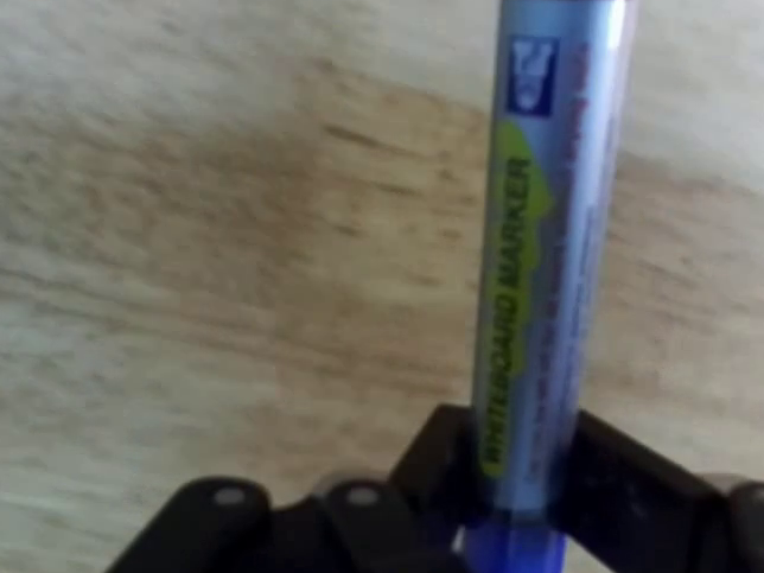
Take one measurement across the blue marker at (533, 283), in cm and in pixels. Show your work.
True size ~ 1.7 cm
Opposite edges: (480, 277), (594, 290)
Size in the image = sqrt((594 - 480)**2 + (290 - 277)**2) = 115 px
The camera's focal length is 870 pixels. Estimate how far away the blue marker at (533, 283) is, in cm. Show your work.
Distance from the camera = focal length * true size / size in the image = 870 * 1.7 / 115 = 12.9 cm
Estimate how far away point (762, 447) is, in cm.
20.5
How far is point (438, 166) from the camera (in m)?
0.177
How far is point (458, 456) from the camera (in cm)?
14.6
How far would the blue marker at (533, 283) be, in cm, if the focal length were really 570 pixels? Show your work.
Distance from the camera = focal length * true size / size in the image = 570 * 1.7 / 115 = 8.4 cm
